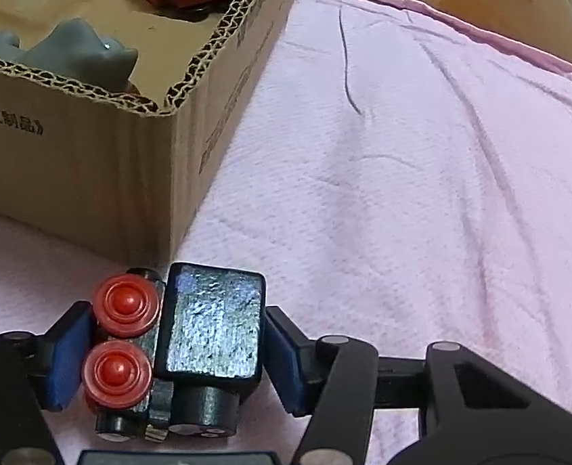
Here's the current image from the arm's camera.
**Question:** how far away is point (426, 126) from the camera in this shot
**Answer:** 24.1 centimeters

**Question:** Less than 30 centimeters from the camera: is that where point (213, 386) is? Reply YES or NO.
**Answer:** YES

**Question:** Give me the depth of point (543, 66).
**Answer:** 30.9 centimeters

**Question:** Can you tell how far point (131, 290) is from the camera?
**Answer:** 12.4 centimeters

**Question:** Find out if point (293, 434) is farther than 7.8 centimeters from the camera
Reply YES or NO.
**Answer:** YES

